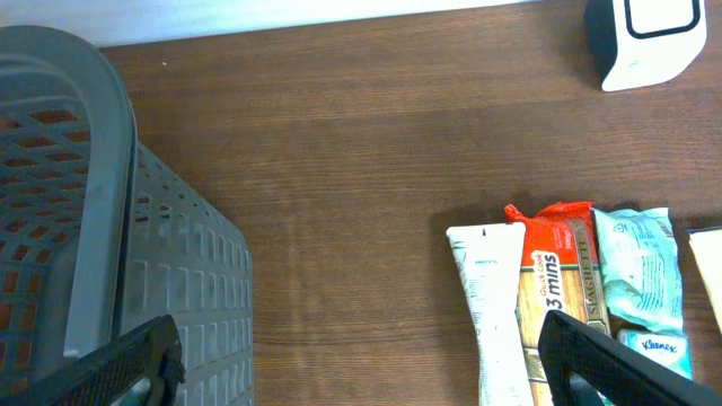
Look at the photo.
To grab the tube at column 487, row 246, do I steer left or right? Right.
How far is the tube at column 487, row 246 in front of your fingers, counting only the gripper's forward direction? ~0.246 meters.
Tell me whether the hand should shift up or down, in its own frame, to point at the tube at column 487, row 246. Down.
